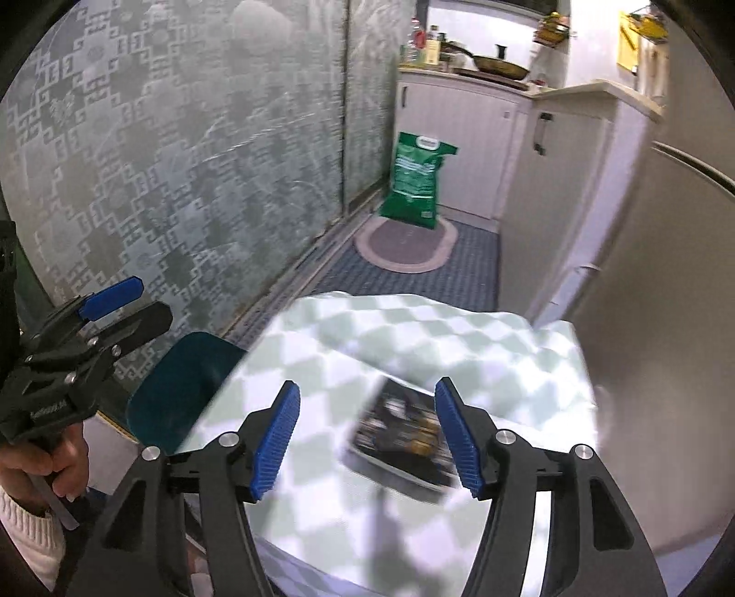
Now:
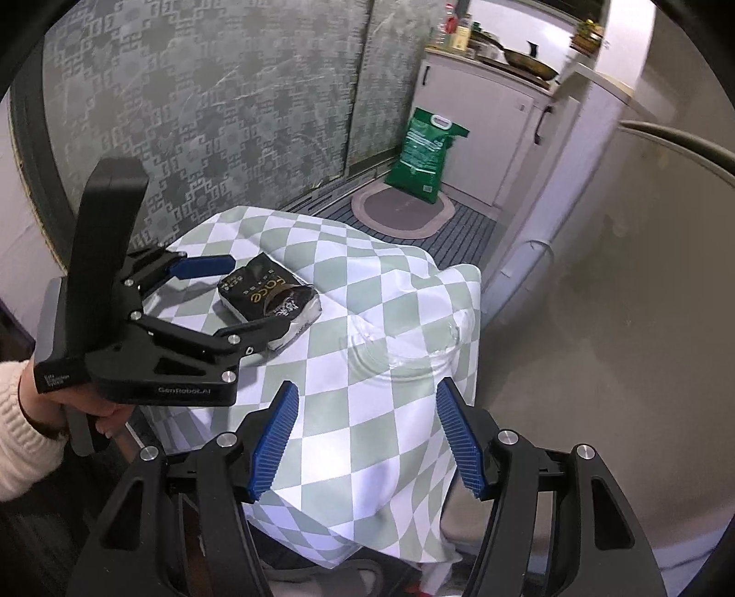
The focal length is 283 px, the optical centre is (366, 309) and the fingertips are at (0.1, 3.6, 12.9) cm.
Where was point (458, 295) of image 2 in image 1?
[576, 365]
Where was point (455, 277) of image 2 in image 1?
[564, 344]
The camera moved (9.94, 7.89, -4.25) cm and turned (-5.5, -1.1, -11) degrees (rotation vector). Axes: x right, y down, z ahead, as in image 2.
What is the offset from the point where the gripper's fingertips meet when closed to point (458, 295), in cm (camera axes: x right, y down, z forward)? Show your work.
Same point in image 1: (576, 365)
Lens distortion: too large to triangulate
Depth by eye ≈ 24.1 cm
Right of the camera ≈ 8.1 cm
Down from the camera ≈ -1.3 cm
From the fingertips = (right, down, depth) - fingertips = (8.1, -1.3, 24.1) - (0.1, 3.6, 12.9) = (8.0, -4.9, 11.2) cm
Would the fingertips close on that exact spot? no
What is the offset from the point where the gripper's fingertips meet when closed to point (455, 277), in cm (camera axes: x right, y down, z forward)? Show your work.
Same point in image 1: (564, 344)
Lens distortion: too large to triangulate
Depth by eye ≈ 26.1 cm
Right of the camera ≈ 8.5 cm
Down from the camera ≈ -3.1 cm
From the fingertips = (right, down, depth) - fingertips = (8.5, -3.1, 26.1) - (0.1, 3.6, 12.9) = (8.4, -6.7, 13.2) cm
Would the fingertips close on that exact spot? no
